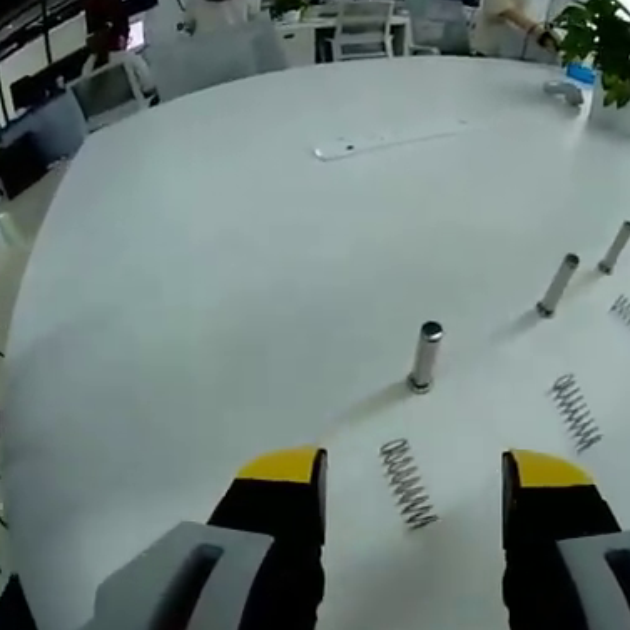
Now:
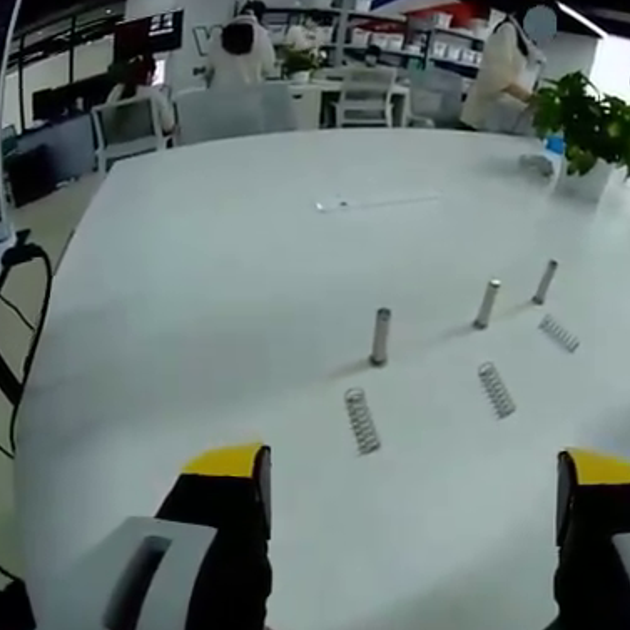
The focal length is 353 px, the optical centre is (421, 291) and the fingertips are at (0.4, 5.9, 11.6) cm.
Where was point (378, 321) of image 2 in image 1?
[423, 339]
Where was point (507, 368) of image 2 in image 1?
[585, 375]
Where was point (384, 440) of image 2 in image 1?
[440, 503]
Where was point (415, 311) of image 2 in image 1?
[462, 297]
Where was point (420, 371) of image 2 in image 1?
[476, 386]
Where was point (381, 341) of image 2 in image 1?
[427, 365]
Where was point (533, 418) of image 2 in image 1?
[619, 444]
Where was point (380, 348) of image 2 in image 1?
[424, 370]
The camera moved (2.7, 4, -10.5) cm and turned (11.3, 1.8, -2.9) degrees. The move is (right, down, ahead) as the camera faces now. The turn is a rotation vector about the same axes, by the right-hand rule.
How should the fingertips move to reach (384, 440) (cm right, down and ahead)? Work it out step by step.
Same point in image 1: (440, 503)
Lens distortion: too large to triangulate
Depth ≈ 25.0 cm
Right of the camera ≈ -2.8 cm
Down from the camera ≈ 11.4 cm
From the fingertips = (right, down, depth) - fingertips = (-2.8, 11.4, 25.0) - (0.4, 5.9, 11.6) = (-3.2, 5.5, 13.4) cm
Would closing now pinch that exact spot? no
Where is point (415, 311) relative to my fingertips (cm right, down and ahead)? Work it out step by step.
Same point in image 1: (462, 297)
Lens distortion: small
Corrected for the turn = (462, 297) rotated by (-11.3, -1.8, 2.9) degrees = (449, 369)
Disparity in y = 369 - 311 = 58 px
Pixels from centre = 369 - 291 = 78 px
Depth = (focal length × move down - pixels from centre × move ahead) / disparity = (353 × 4 - 78 × (-10.5)) / 58 = (1412 - (-819)) / 58 = 2231 / 58 = 38.5 cm
Right of the camera = (x - centre x) × depth / focal length = (415 - 421) × 38.5 / 353 = -0.7 cm
Down from the camera = (y - centre y) × depth / focal length = (311 - 291) × 38.5 / 353 = 2.2 cm
From the fingertips = (right, down, depth) - fingertips = (-0.7, 2.2, 38.5) - (0.4, 5.9, 11.6) = (-1.1, -3.7, 26.9) cm
Would closing now pinch that exact spot? no
